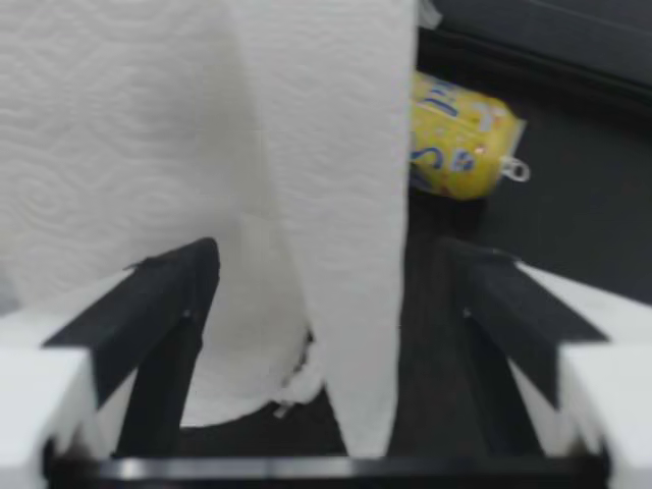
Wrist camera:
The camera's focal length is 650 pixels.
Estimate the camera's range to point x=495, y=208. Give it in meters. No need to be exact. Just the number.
0.41
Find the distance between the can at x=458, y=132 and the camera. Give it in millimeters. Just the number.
372
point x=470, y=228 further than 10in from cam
Yes
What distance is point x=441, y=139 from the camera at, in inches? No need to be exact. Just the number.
15
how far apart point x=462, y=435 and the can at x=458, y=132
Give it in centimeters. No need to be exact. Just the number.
17
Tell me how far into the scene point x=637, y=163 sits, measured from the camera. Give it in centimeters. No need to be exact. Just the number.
46
